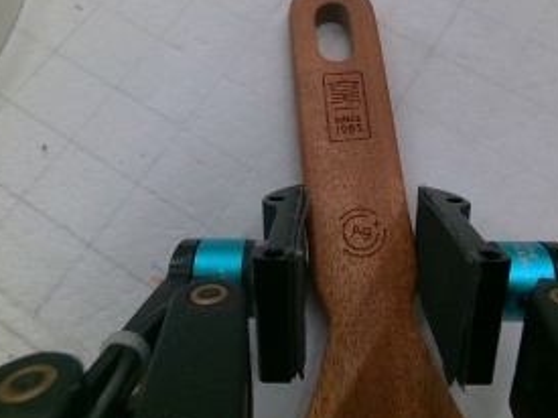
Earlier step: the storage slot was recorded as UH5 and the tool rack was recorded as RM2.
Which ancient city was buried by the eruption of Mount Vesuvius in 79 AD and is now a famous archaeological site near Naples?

The ancient city was Pompeii.

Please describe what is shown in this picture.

A brown wooden utensil with engraved markings on its handle lies between the black jaws of a gripper, above a pale surface with faint lines.

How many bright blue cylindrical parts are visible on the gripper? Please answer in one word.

Two

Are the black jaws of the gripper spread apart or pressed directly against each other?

Spread apart

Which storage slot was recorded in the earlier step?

The storage slot was recorded as UH5.

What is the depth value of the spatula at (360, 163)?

95 mm.

